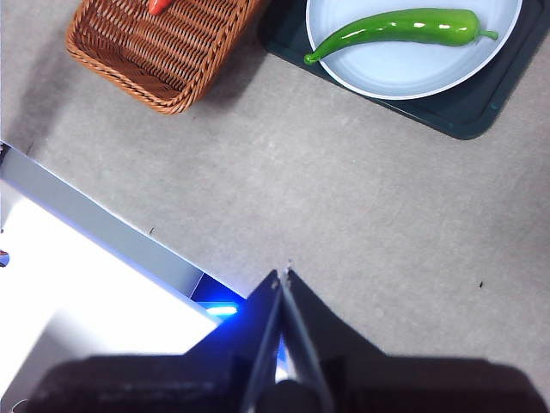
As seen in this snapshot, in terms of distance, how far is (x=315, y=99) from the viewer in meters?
0.42

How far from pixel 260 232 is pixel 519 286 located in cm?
24.7

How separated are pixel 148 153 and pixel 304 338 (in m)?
0.43

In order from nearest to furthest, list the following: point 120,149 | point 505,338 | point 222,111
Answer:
1. point 505,338
2. point 222,111
3. point 120,149

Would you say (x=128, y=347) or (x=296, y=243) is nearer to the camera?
(x=296, y=243)

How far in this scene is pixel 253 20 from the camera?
0.45 meters

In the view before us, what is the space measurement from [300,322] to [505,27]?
380mm

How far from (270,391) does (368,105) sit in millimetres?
374

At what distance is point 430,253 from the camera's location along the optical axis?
0.37 metres

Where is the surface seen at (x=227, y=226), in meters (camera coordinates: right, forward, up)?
(-0.060, 0.428, -0.024)

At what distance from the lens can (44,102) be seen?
0.53 meters

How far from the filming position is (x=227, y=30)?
395mm

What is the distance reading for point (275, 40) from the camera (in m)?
0.44

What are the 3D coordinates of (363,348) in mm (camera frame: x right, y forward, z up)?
(17, 82, -30)

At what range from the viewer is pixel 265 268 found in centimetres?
41.0

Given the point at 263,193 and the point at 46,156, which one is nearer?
the point at 263,193

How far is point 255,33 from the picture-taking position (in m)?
0.45

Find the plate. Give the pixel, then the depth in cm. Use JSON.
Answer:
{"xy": [404, 72], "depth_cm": 39.4}
